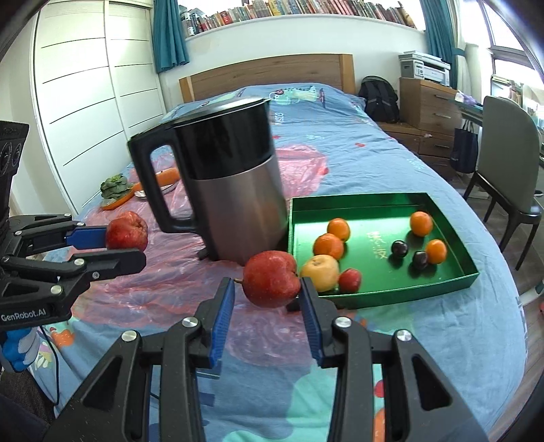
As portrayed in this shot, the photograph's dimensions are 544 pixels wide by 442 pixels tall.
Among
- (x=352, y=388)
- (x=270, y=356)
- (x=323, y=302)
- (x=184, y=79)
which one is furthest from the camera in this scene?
(x=184, y=79)

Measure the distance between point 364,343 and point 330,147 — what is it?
73.9cm

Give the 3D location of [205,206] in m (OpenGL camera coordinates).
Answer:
(-0.080, 0.030, -0.270)

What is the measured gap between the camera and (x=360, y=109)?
1189 mm

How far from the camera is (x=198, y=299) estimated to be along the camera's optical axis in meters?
0.270

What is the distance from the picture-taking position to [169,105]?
172.6cm

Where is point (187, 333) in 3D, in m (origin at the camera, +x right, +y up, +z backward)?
(-0.030, -0.041, -0.070)

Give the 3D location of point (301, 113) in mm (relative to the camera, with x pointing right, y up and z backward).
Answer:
(221, 699, -1127)

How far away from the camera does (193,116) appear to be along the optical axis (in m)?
0.199

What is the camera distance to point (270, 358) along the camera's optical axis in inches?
7.80

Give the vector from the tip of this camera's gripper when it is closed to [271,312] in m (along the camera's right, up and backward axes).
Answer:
(0.006, -0.067, -0.113)

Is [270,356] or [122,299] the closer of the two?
[270,356]

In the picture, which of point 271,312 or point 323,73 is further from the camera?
point 323,73

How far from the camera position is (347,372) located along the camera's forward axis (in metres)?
0.051

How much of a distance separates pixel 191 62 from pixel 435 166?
238.9 centimetres

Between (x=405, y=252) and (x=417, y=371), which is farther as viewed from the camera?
(x=405, y=252)

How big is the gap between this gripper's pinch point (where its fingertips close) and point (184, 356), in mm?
77

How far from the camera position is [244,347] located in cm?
21.4

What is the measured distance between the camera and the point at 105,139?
1076mm

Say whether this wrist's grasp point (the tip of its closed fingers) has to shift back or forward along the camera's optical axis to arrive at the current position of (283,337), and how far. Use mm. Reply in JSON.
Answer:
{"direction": "forward", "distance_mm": 82}

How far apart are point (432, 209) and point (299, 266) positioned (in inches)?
11.79

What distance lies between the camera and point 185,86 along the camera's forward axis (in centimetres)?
153.7

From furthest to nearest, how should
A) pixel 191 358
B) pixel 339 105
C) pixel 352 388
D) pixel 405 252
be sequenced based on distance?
pixel 339 105 > pixel 405 252 > pixel 191 358 > pixel 352 388

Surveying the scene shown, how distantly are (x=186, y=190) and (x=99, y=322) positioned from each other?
28.7cm

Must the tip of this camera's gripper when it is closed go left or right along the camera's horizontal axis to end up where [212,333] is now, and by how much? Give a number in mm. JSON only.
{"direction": "left", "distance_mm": 22}

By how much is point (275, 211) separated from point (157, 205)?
0.541ft

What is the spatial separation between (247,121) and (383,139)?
82.9 cm
